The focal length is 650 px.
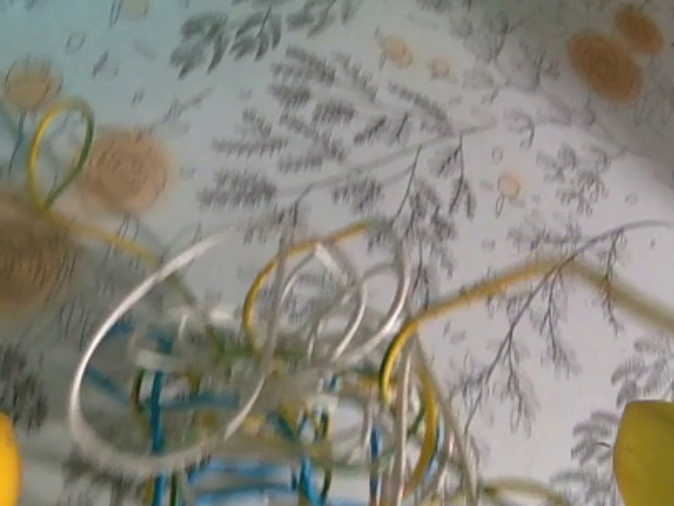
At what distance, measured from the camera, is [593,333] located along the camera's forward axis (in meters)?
0.229

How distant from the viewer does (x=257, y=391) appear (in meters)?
0.178

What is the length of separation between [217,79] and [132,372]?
3.97 inches

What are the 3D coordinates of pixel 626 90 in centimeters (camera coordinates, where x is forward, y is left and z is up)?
(29.1, -12.9, 7.3)

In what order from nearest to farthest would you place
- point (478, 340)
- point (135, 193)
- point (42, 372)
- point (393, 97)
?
point (42, 372), point (135, 193), point (478, 340), point (393, 97)

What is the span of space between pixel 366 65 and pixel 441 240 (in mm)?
73

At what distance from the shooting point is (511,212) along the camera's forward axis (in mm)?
238

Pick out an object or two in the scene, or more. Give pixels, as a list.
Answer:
- cables [298,436]

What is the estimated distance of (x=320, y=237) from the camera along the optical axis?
20.5 cm

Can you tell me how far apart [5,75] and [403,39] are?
0.146 metres

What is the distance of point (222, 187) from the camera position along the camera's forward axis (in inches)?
7.83

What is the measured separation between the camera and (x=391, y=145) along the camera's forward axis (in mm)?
230

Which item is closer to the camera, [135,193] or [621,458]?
[621,458]

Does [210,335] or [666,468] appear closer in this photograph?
[666,468]

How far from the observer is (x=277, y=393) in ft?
0.584

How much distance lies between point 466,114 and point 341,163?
0.062 meters

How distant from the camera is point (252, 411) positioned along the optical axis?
0.175m

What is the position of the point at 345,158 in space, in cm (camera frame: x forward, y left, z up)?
(22.0, -0.3, 3.2)
